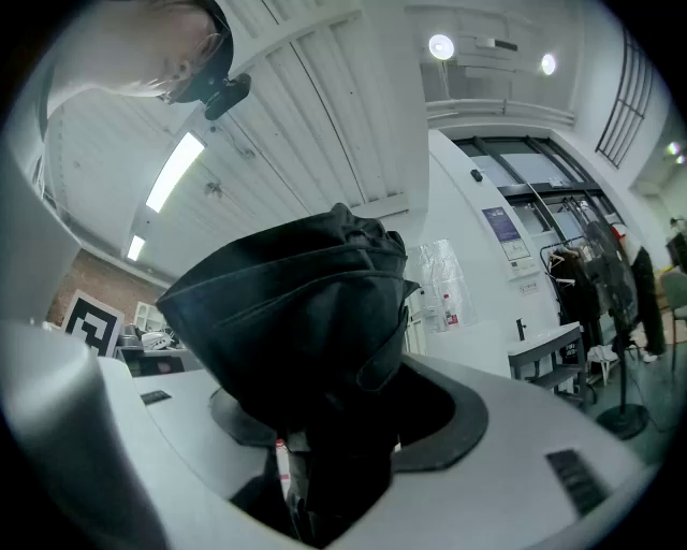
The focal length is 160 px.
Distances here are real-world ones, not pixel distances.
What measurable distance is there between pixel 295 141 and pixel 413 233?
1565mm

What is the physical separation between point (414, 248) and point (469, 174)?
1.72m

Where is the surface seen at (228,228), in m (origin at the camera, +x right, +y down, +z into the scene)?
(-1.843, -0.715, 2.186)

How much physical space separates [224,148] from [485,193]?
9.898 feet

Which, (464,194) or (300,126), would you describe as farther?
(464,194)

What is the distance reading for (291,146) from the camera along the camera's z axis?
1.31 metres

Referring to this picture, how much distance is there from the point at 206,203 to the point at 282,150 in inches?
52.80

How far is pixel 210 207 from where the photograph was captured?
1.78 m

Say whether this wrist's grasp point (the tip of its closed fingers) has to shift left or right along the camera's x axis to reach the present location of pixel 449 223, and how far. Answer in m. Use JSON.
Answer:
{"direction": "right", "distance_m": 1.178}

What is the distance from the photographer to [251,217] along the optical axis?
2.07 m

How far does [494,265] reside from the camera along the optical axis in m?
1.24

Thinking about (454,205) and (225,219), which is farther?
(225,219)

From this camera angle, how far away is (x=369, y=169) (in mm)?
1598

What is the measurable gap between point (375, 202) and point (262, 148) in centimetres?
144.3

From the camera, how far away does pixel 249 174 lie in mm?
1498

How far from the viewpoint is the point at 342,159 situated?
1.49m

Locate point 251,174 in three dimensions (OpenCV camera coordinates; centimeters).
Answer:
(-104.4, -111.0, 150.4)

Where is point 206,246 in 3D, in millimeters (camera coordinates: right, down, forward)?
(-2598, -509, 2483)

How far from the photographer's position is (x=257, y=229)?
7.548ft

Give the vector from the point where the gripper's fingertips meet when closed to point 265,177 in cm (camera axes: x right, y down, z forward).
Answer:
(-88.8, -113.6, 146.2)

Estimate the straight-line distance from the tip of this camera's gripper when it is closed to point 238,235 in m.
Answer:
2.94

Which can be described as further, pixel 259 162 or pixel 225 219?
pixel 225 219

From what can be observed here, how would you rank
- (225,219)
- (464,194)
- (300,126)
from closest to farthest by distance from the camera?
1. (300,126)
2. (464,194)
3. (225,219)

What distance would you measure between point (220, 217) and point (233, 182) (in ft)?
2.34

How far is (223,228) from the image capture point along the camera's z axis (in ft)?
7.12

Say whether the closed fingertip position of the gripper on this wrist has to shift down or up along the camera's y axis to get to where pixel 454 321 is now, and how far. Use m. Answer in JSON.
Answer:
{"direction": "down", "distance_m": 0.254}

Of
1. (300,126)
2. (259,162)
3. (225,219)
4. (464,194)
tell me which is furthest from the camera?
(225,219)
